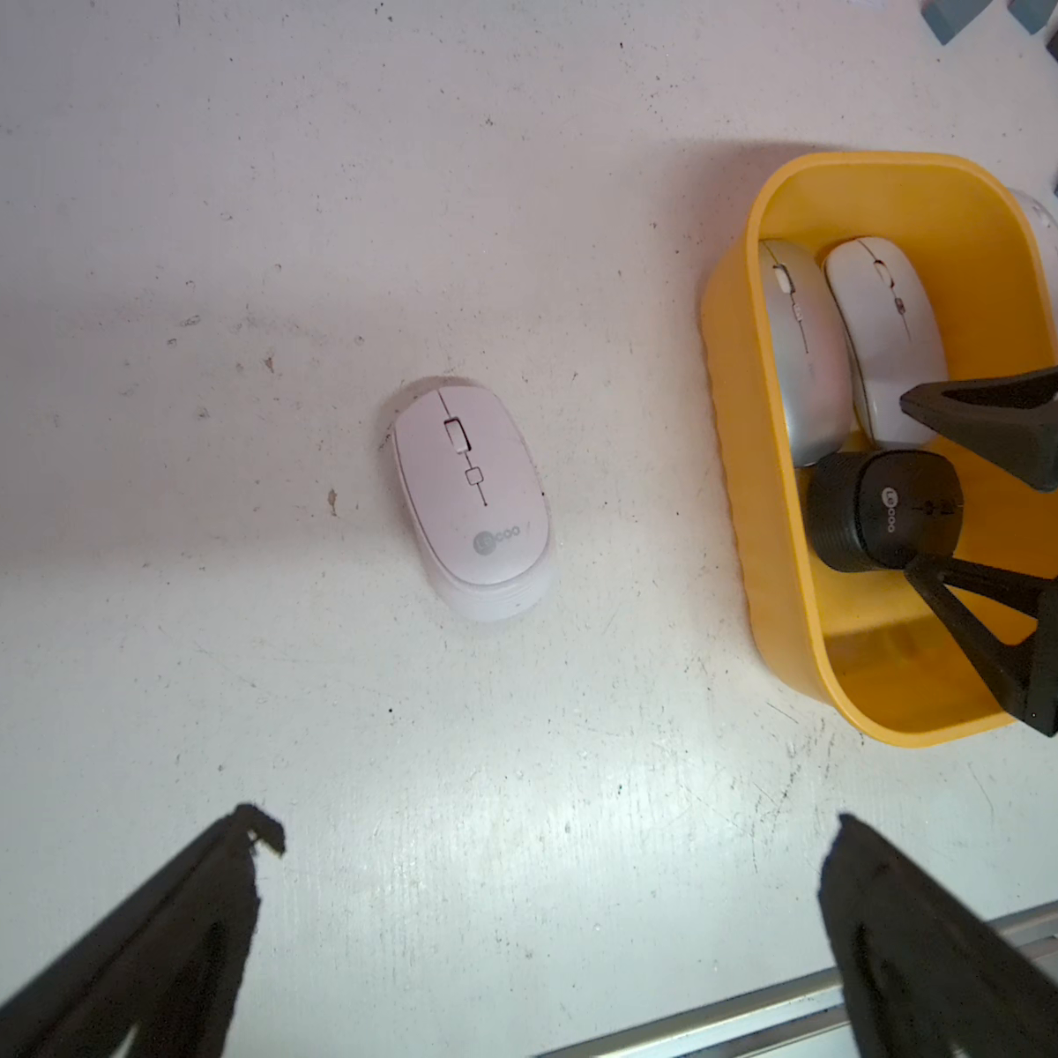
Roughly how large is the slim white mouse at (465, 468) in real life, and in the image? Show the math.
Physical span ≈ 9.9 cm
Edges: (441, 386), (510, 616)
Span in the image = √((510 - 441)² + (616 - 386)²) = 240 px
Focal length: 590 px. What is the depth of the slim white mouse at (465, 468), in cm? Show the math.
Depth = focal length × physical span / span in the image = 590 × 9.9 / 240 = 24.3 cm
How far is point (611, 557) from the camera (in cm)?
29.0
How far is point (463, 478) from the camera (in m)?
0.250
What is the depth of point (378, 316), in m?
0.275
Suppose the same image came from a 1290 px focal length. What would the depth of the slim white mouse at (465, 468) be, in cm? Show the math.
Depth = focal length × physical span / span in the image = 1290 × 9.9 / 240 = 53.2 cm
